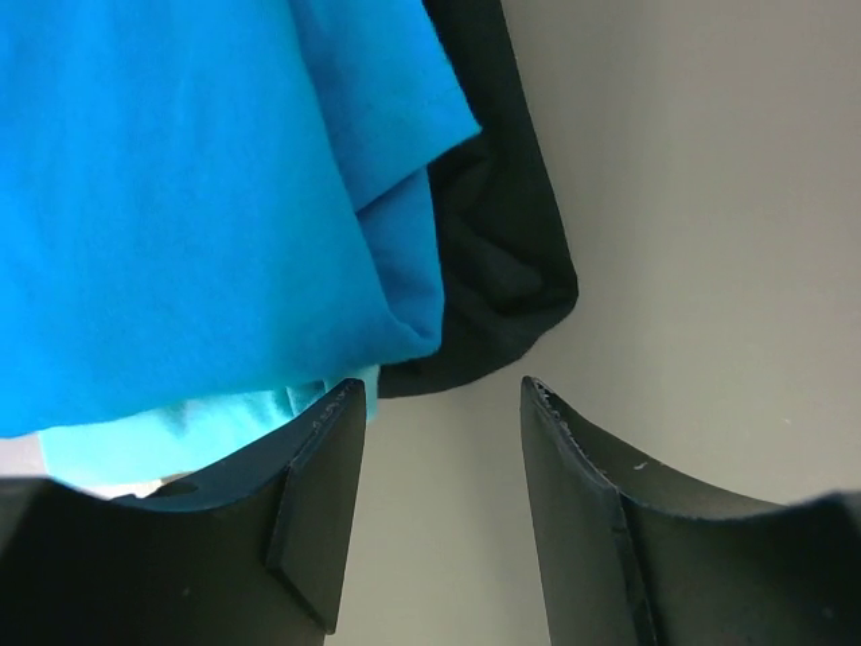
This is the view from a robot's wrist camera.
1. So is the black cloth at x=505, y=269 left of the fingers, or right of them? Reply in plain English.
To center on the black cloth at x=505, y=269, the arm must translate right.
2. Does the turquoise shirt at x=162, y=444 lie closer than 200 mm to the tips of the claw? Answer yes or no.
Yes.
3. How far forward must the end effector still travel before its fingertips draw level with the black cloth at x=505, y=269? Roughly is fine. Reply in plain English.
Looking down the gripper's axis, the fingertips are behind the black cloth at x=505, y=269 by 2 in.
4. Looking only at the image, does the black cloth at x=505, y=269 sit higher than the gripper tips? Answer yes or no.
Yes.
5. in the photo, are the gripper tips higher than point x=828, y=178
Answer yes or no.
No.
